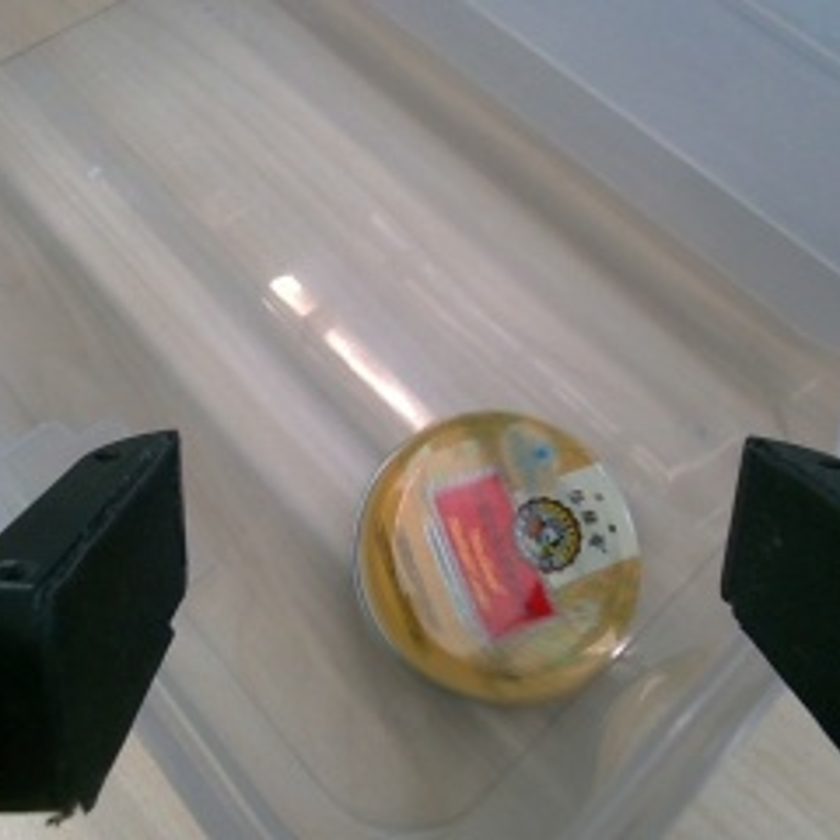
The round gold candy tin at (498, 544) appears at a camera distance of 0.19 metres.
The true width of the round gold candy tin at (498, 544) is 0.07 metres.
